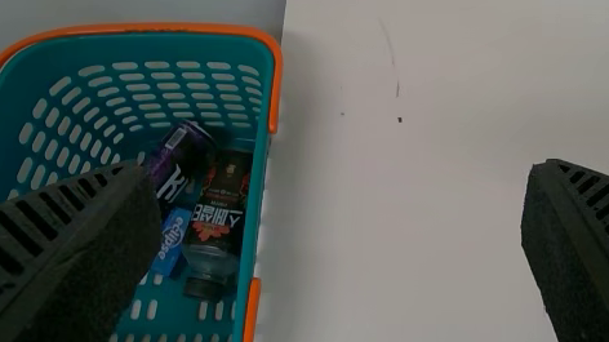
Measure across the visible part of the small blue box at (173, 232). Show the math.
True span ≈ 7.4 cm
Edges: (162, 273), (180, 208)
Apparent span = √((180 − 162)² + (273 − 208)²) = 67 px
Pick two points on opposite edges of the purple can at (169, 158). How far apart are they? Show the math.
True span ≈ 5.2 cm
Edges: (157, 147), (190, 179)
Apparent span = √((190 − 157)² + (179 − 147)²) = 46 px
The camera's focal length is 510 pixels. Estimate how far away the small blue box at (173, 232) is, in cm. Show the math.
Depth = focal length × true span / apparent span = 510 × 7.4 / 67 = 56.3 cm
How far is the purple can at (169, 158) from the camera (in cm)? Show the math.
Depth = focal length × true span / apparent span = 510 × 5.2 / 46 = 57.7 cm
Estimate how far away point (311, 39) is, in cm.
54.6
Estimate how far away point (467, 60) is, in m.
0.536
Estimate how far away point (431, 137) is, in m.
0.494
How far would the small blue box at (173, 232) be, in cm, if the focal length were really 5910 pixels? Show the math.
Depth = focal length × true span / apparent span = 5910 × 7.4 / 67 = 652.7 cm
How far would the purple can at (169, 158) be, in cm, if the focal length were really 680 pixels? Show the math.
Depth = focal length × true span / apparent span = 680 × 5.2 / 46 = 76.9 cm
